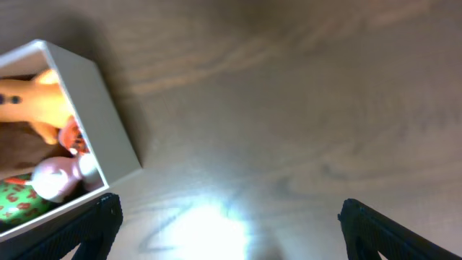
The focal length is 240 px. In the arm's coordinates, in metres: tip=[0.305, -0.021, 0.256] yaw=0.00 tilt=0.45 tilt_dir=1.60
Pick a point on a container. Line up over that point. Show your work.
Container: at (94, 115)
Where the gripper would land: (232, 154)
Offset right in the picture ≈ -0.176 m
Offset up in the picture ≈ 0.055 m
Picture right, in the arm's axes = (cos(yaw), sin(yaw)) = (cos(0.00), sin(0.00)) = (1.000, 0.000)
Picture up, in the arm's axes = (-sin(yaw), cos(yaw)) = (0.000, 1.000)
Move = offset right * picture right + offset up * picture up = -0.176 * (1.000, 0.000) + 0.055 * (0.000, 1.000) = (-0.176, 0.055) m
New position = tip + move = (0.305, -0.021) + (-0.176, 0.055) = (0.129, 0.034) m
Distance to move = sqrt((-0.176)^2 + 0.055^2) = 0.184 m
Lined up already (within 0.02 m)? 0.184 >= 0.02, so no
